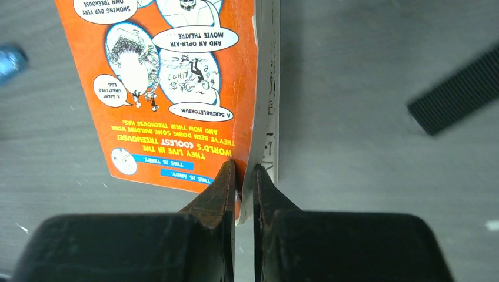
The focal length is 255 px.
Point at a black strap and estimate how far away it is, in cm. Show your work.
Location: (460, 88)
Endpoints: (451, 74), (476, 110)
Size in pixels = √((476 − 451)² + (110 − 74)²) = 44 px
Real size ≈ 2.3 cm
Distance = focal length × real size / size in pixels = 255 × 2.3 / 44 = 13.3 cm
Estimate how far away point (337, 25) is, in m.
0.13
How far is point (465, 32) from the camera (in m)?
0.12
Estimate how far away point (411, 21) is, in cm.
12.3
